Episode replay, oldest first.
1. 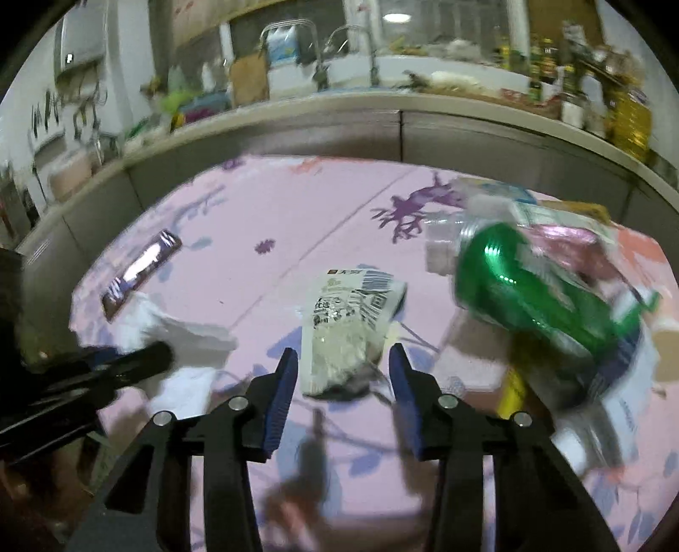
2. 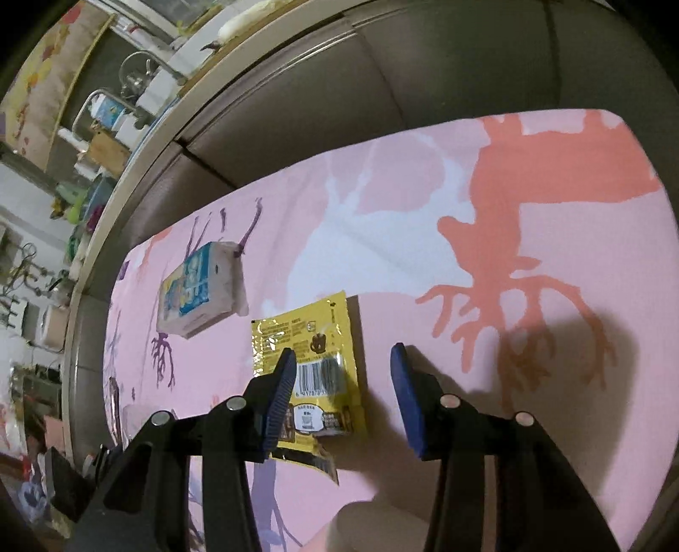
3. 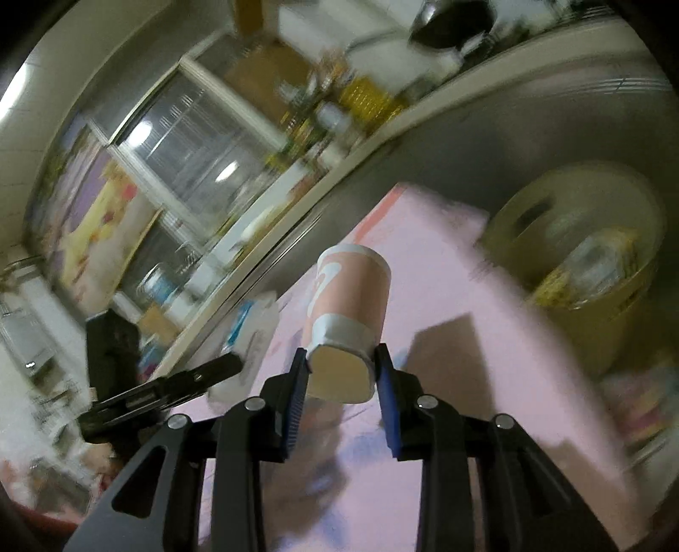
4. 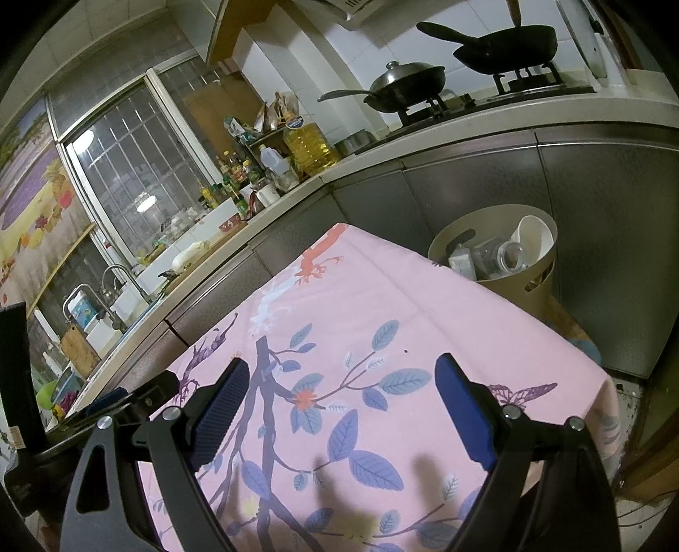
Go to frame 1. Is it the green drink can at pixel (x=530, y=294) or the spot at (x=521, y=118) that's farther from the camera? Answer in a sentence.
Out of the green drink can at pixel (x=530, y=294) and the spot at (x=521, y=118), the one further from the camera is the spot at (x=521, y=118).
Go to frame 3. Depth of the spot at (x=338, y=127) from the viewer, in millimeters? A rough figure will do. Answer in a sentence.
The camera sees the spot at (x=338, y=127) at a depth of 958 mm.
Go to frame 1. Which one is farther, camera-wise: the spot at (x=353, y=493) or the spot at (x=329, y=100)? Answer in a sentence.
Of the spot at (x=353, y=493) and the spot at (x=329, y=100), the camera is farther from the spot at (x=329, y=100).
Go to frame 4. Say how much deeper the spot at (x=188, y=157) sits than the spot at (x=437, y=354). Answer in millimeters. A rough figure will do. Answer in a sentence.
The depth gap between the spot at (x=437, y=354) and the farther spot at (x=188, y=157) is 985 mm.
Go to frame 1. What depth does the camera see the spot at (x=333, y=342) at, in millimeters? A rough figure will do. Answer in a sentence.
The z-distance from the camera to the spot at (x=333, y=342) is 172 mm.
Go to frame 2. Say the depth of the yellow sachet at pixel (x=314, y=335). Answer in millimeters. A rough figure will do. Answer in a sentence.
The range from the camera to the yellow sachet at pixel (x=314, y=335) is 153 mm.
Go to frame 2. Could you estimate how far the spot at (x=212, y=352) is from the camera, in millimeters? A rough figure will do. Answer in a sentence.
The spot at (x=212, y=352) lies at roughly 215 mm from the camera.
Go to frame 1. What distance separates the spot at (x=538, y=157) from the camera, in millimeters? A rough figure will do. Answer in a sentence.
Seen from the camera, the spot at (x=538, y=157) lies at a depth of 438 mm.
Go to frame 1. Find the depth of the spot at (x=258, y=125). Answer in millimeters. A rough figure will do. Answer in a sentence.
From where the picture was taken, the spot at (x=258, y=125) is about 569 mm away.
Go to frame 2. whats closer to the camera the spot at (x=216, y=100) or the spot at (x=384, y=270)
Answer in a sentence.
Of the spot at (x=216, y=100) and the spot at (x=384, y=270), the shallower in depth is the spot at (x=384, y=270).
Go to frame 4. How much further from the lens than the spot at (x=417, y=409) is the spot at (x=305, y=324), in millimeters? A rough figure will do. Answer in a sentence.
Compared with the spot at (x=417, y=409), the spot at (x=305, y=324) is farther from the lens by 179 mm.
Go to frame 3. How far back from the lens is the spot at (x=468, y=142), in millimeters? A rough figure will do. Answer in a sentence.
Looking through the camera, the spot at (x=468, y=142) is about 464 mm away.
